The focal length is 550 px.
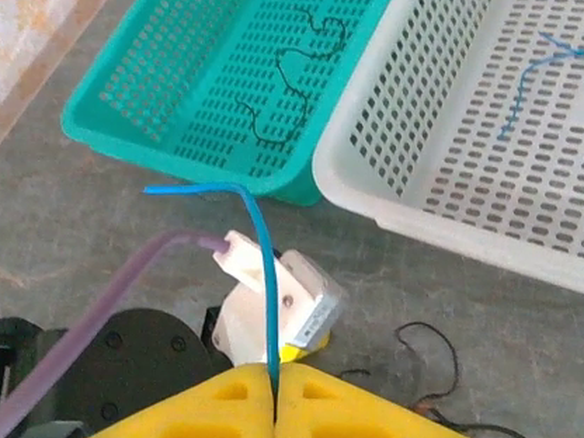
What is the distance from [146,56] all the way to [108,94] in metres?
0.056

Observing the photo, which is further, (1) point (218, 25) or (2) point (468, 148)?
(1) point (218, 25)

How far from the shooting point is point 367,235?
0.441 m

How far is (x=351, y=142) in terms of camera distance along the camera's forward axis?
1.222 feet

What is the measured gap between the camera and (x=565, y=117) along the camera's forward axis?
41.1 cm

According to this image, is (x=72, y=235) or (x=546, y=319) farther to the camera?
(x=72, y=235)

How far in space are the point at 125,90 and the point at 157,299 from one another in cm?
20.3

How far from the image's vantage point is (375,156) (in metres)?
0.394

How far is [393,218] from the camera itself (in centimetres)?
32.0

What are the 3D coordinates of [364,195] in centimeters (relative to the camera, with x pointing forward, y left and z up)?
(33.7, -4.4, 1.4)

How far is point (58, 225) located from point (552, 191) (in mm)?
477

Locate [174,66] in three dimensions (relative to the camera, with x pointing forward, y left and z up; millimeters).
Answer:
(558, 122, 158)

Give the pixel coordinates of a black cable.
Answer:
[305, 103]

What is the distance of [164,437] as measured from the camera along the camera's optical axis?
7.1 cm

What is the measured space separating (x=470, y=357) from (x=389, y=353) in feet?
0.181

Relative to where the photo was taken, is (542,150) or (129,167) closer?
(542,150)

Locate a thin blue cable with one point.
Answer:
[267, 260]

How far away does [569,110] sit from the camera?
0.412 m

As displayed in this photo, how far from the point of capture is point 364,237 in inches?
17.36
